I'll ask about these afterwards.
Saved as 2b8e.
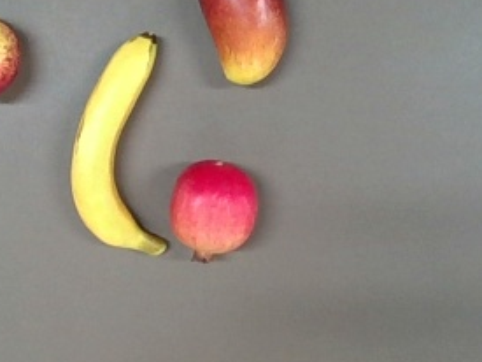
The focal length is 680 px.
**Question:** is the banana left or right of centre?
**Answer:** left

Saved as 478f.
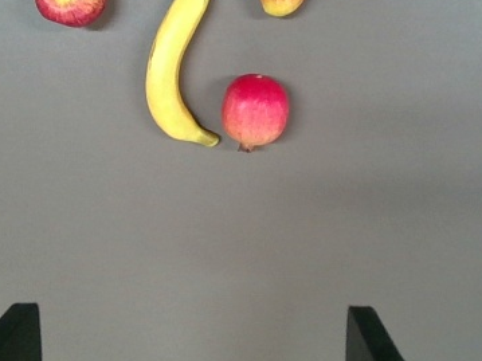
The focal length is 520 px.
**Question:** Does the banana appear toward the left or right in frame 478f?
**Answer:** left

